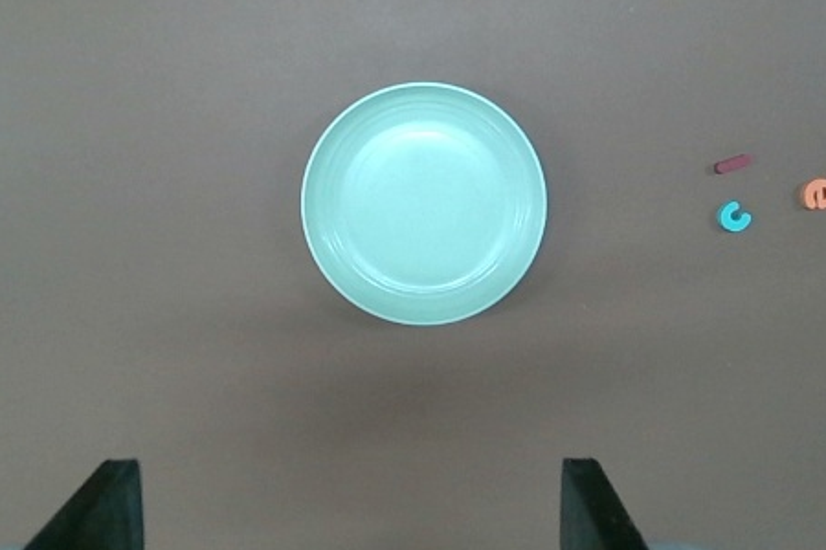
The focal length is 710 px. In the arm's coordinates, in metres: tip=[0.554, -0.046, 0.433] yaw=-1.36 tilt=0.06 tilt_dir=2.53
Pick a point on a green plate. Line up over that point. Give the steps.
Green plate: pixel (423, 180)
Where the gripper would land: (411, 212)
Offset right in the image ≈ 0.011 m
Offset up in the image ≈ 0.025 m
Image right, in the arm's axes = (cos(yaw), sin(yaw)) = (cos(-1.36), sin(-1.36)) = (0.209, -0.978)
Image up, in the arm's axes = (-sin(yaw), cos(yaw)) = (0.978, 0.209)
Move = offset right × image right + offset up × image up = 0.011 × (0.209, -0.978) + 0.025 × (0.978, 0.209) = (0.027, -0.006) m
New position = tip + move = (0.554, -0.046) + (0.027, -0.006) = (0.581, -0.052) m
Distance to move = √(0.027² + (-0.006)²) = 0.028 m
Lined up before moving (within 0.02 m)? 0.028 ≥ 0.02, so no
